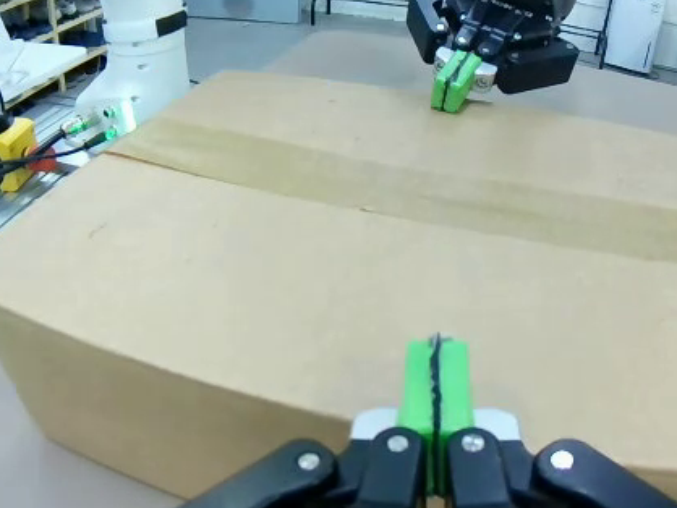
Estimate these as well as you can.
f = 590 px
**Estimate depth: the box at 423,251.**
roughly 0.222 meters

**does the point at 174,304 sit closer to the lens than the point at 408,67 does**
yes

**Taking 0.2 meters as the threshold, is the point at 557,130 beyond it from the camera?**
yes

**So how far away from us is the point at 399,172 in this picture?**
roughly 0.273 meters

**distance camera the point at 373,238**
roughly 0.228 meters

